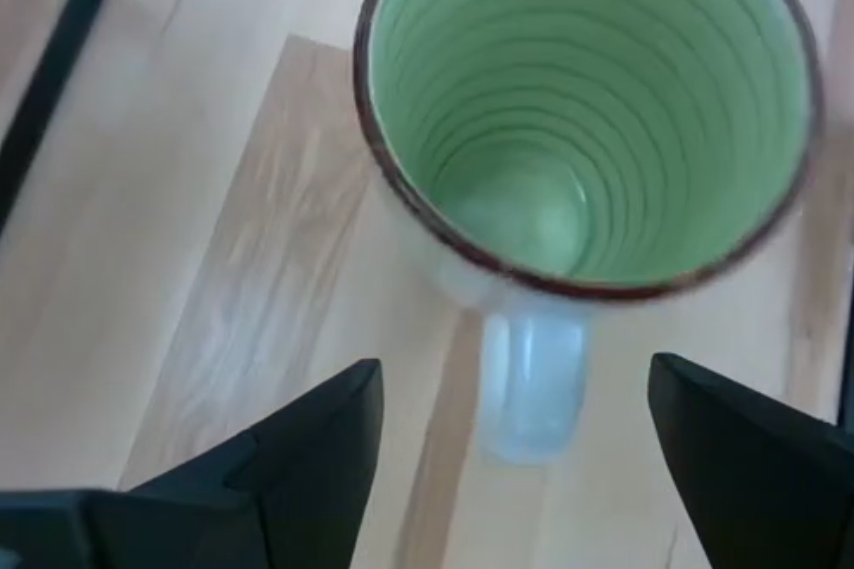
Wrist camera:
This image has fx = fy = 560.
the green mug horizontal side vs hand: Right
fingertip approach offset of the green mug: 3.4 inches
